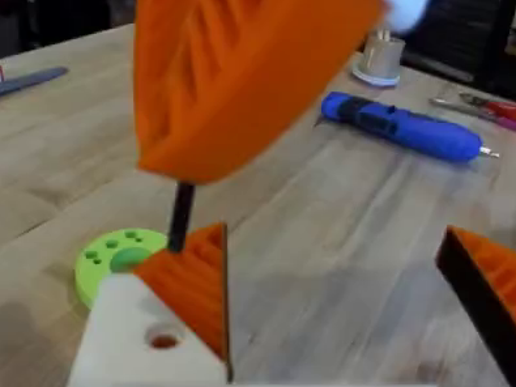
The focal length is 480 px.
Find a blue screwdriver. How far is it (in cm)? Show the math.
Pixel: (440, 139)
Opposite edges: (322, 105), (498, 155)
Span in pixels = √((498 − 322)² + (155 − 105)²) = 183 px
Physical span ≈ 24.3 cm
Depth = focal length × physical span / span in pixels = 480 × 24.3 / 183 = 63.7 cm
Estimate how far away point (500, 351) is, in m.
0.140
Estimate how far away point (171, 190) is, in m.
0.484
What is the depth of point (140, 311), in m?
0.163
